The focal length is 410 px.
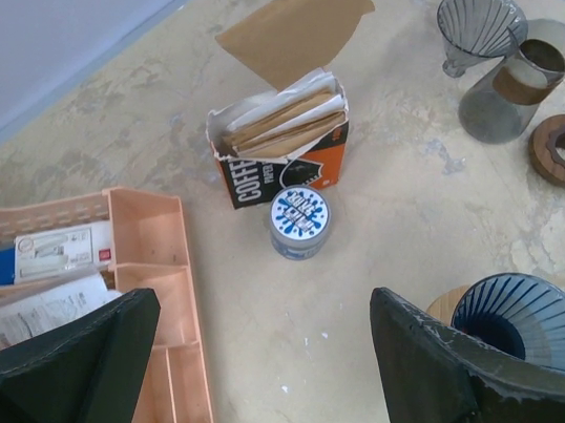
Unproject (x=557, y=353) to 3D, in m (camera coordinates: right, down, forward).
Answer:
(0.192, 0.099, 0.279)

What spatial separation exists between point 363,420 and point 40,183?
47.9 cm

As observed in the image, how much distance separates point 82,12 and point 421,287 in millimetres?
559

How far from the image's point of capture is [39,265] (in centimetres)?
43.5

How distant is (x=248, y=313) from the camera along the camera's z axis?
0.46 m

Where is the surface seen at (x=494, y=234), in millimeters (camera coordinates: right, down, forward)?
(257, 28, 493)

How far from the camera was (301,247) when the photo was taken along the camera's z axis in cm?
43.3

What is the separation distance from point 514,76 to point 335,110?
215 millimetres

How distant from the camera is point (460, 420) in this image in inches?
2.86

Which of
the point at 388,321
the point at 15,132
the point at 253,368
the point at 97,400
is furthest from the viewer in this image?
the point at 15,132

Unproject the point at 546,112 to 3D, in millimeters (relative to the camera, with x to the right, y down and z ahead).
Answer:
(360, -134, 557)

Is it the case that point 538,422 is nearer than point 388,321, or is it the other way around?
point 538,422

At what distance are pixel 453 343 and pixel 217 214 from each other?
0.43 m

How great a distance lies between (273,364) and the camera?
43.7cm

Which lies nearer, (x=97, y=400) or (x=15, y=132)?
(x=97, y=400)

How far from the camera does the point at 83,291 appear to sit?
0.37 metres

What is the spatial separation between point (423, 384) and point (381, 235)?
16.14 inches

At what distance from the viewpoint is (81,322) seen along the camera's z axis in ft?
0.34

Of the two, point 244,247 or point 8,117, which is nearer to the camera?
point 244,247

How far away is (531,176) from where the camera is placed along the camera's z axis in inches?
20.51

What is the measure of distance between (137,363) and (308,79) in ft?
1.07

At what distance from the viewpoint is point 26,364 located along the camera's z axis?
3.00 inches

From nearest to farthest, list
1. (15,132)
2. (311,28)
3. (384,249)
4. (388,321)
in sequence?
(388,321), (311,28), (384,249), (15,132)
